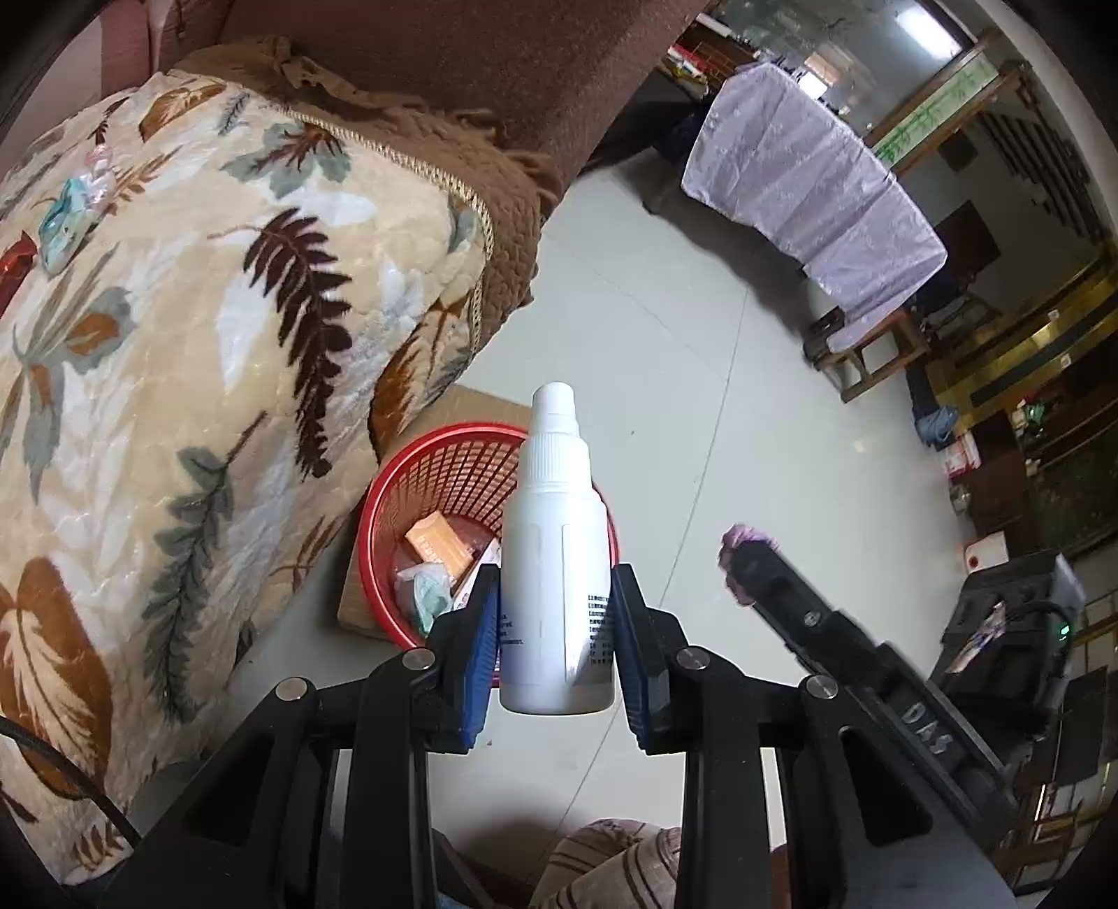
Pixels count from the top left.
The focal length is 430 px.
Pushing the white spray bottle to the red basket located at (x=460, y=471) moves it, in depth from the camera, farther
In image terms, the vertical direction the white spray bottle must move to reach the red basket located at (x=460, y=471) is up.
